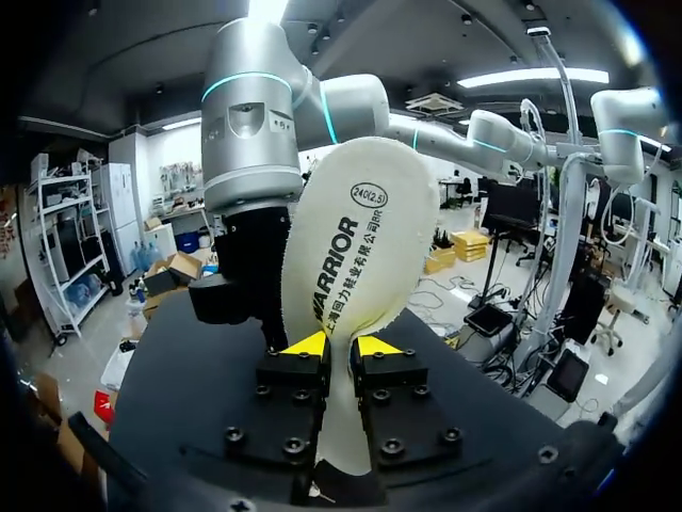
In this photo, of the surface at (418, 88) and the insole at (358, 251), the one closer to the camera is the insole at (358, 251).
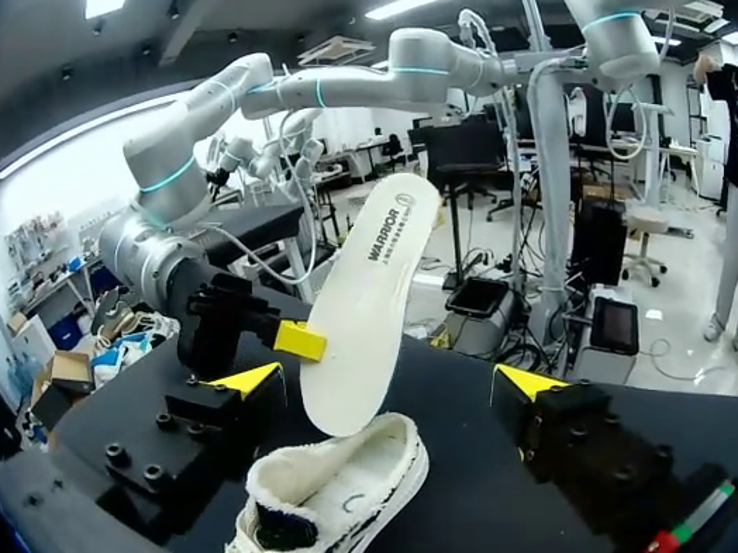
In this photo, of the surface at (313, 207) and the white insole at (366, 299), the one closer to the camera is the white insole at (366, 299).
